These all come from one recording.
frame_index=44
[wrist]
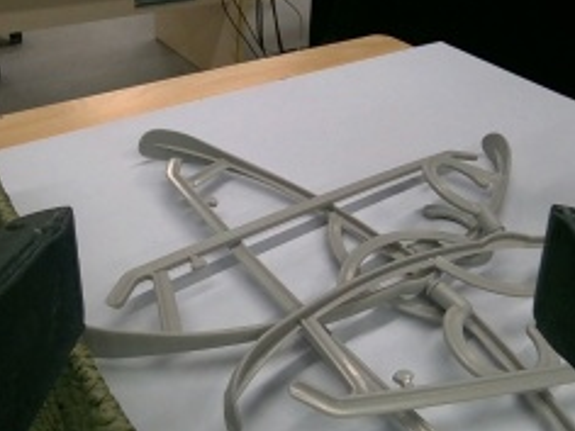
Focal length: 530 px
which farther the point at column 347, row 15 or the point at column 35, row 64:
the point at column 35, row 64
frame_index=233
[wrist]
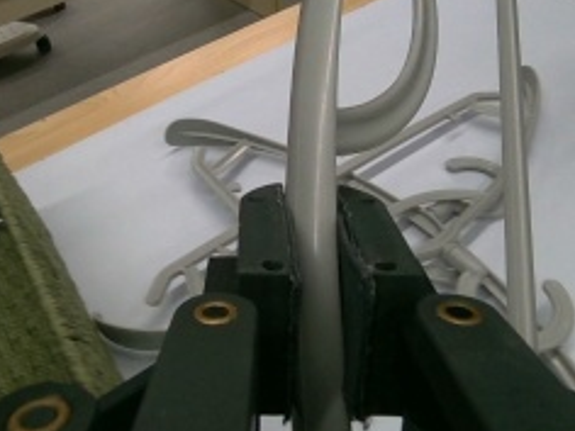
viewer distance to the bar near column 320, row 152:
94 millimeters
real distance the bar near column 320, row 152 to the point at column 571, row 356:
285 millimeters
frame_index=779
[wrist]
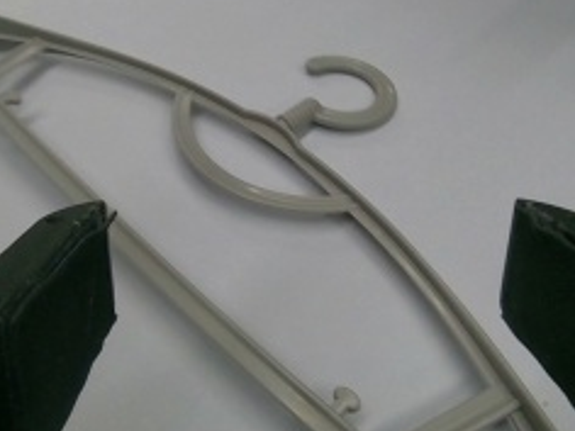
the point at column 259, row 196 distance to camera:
248 millimeters
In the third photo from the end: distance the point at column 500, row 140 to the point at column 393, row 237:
188 millimeters
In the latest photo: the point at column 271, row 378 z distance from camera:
194 millimeters
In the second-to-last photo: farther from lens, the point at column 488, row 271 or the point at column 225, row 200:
the point at column 225, row 200
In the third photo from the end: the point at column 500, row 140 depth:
491 millimeters
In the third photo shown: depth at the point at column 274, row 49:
332 millimeters
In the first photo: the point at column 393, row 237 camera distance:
373 millimeters
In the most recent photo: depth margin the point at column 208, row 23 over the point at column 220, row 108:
63 millimeters
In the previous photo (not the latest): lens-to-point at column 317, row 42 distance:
103 millimeters
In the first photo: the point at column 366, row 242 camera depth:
367 millimeters
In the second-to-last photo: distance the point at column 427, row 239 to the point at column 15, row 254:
301 millimeters
